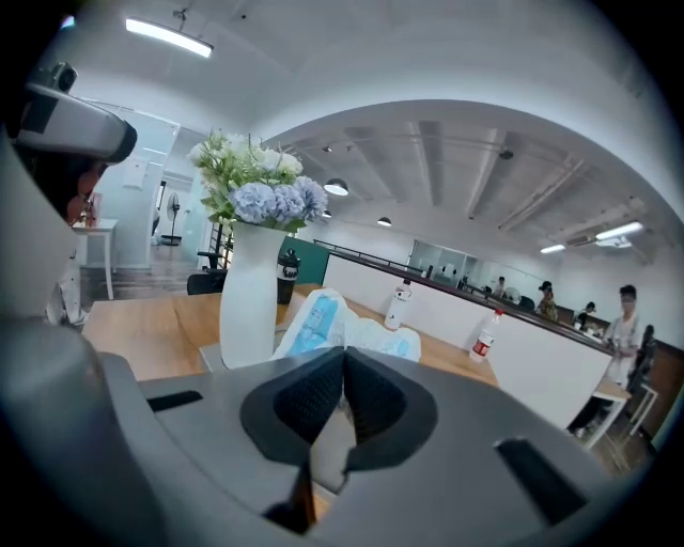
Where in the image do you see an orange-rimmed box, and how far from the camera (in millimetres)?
No orange-rimmed box visible
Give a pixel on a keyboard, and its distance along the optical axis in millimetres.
Not found
please estimate depth for the point at (337, 269)
(Unit: millimetres) Leave out the unit.
942
Find the white vase. Give the pixel, then the depth in millimetres.
(249, 291), 205 mm
which one closer to camera, the point at (251, 280) or the point at (339, 170)?
point at (251, 280)
